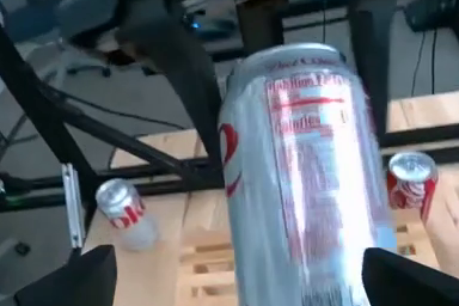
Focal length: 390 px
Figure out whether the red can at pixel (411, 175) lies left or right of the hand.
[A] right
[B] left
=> A
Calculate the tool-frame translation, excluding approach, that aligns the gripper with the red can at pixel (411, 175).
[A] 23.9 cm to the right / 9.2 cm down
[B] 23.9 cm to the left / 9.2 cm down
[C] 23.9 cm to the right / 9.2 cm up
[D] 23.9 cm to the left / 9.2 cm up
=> A
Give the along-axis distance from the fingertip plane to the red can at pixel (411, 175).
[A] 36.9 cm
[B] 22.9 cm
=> A
